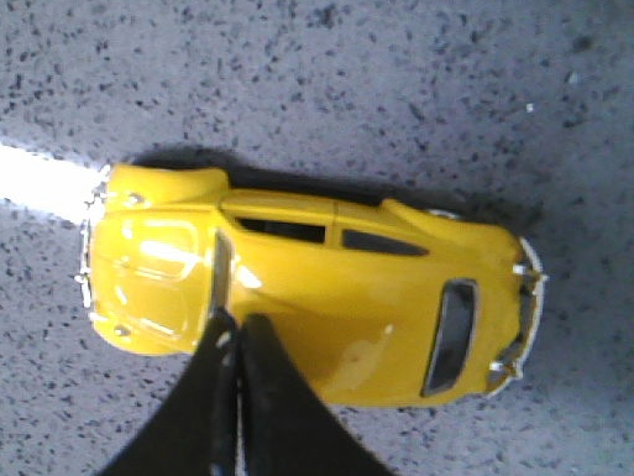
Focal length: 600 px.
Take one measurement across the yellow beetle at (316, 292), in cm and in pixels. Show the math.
True size ≈ 10.5 cm
Edge pixels: (81, 251), (535, 331)
Size in the image = √((535 − 81)² + (331 − 251)²) = 461 px
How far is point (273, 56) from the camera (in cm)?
15.2
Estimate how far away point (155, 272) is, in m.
0.13
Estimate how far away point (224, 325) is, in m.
0.11
